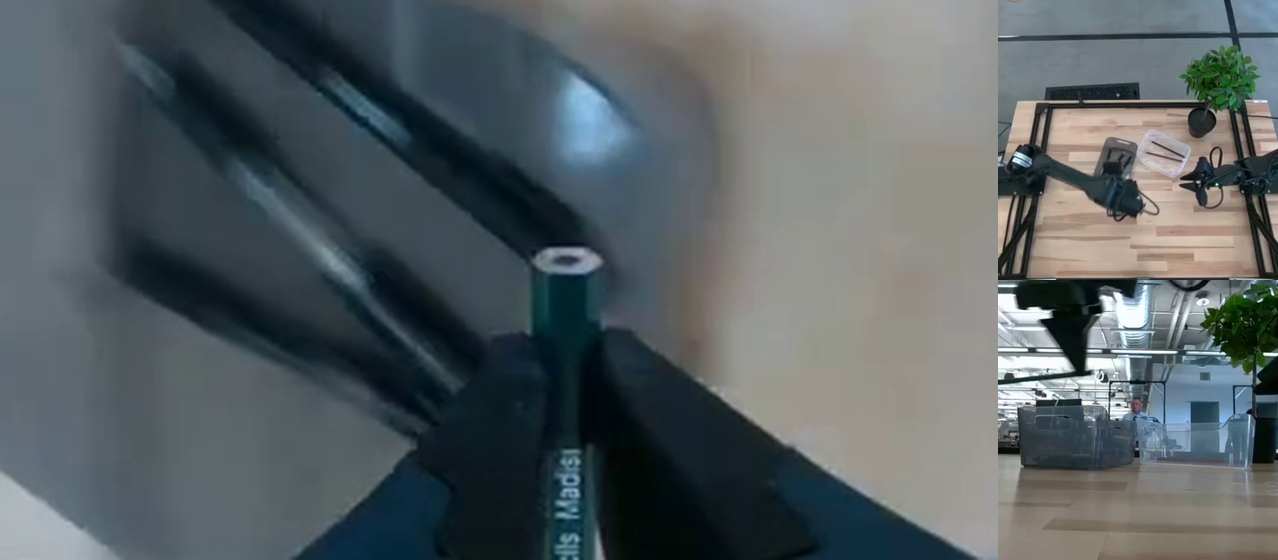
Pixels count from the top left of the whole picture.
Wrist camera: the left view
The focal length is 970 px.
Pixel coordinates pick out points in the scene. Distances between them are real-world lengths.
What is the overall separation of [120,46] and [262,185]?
0.064 metres

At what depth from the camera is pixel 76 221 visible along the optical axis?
12.13 inches

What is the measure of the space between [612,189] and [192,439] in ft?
0.541

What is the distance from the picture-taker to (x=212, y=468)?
0.307 meters

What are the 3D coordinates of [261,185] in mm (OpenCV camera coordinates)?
(-68, -27, 272)

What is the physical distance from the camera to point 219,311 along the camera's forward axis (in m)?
0.290

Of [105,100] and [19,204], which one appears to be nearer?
[105,100]

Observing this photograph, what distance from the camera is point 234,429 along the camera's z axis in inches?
11.78

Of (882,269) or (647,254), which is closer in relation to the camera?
(882,269)

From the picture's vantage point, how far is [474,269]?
0.815 feet

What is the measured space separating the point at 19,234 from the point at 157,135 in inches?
3.00

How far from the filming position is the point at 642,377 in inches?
3.67

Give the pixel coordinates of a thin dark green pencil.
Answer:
(562,468)

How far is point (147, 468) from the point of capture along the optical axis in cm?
32.1

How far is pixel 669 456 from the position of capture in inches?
2.99

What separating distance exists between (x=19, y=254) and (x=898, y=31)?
0.920 feet

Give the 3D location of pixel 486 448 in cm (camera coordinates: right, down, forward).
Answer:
(-0.1, 1.3, 7.7)

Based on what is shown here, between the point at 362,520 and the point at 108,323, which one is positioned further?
the point at 108,323
